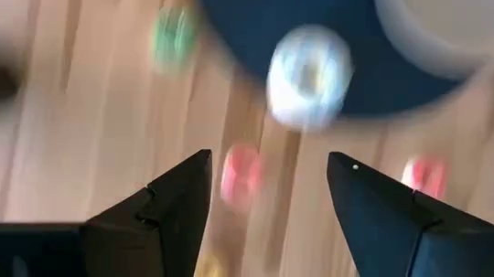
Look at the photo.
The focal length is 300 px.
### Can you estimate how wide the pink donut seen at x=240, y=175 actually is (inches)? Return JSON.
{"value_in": 1.7}

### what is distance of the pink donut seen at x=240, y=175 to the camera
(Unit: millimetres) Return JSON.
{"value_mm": 337}

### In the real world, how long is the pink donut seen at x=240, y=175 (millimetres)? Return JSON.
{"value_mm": 76}

